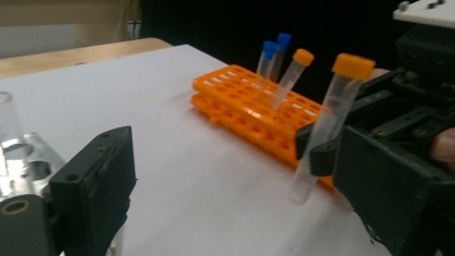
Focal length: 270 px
Prompt: Horizontally in the image, is the orange rack at x=230, y=98 on the left or the right of the orange cap at x=354, y=66?
Response: left

Prompt: If the orange rack at x=230, y=98 stays put, does the orange cap at x=354, y=66 need a nudge closer to the camera or farther from the camera to meet it?
Response: farther

Prompt: Is the orange cap at x=354, y=66 narrow enough to fit between gripper fingers opened all the way to 30 mm?
Response: yes

